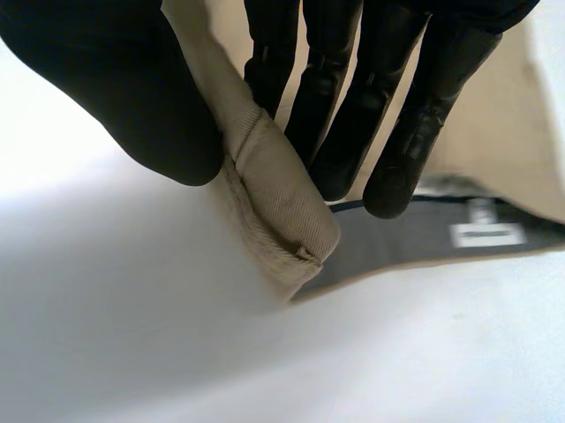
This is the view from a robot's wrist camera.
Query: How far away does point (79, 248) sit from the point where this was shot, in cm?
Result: approximately 17.2 cm
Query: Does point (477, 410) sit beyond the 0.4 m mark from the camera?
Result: no
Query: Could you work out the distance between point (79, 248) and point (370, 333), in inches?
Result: approximately 6.5 in
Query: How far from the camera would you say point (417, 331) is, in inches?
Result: approximately 8.5 in
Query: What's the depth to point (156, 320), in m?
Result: approximately 0.170 m
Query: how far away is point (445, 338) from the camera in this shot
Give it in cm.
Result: approximately 22.4 cm
